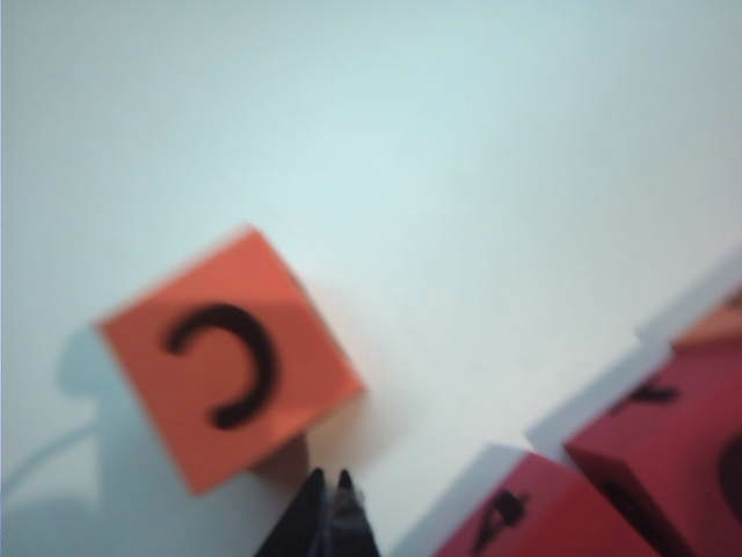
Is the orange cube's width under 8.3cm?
Yes.
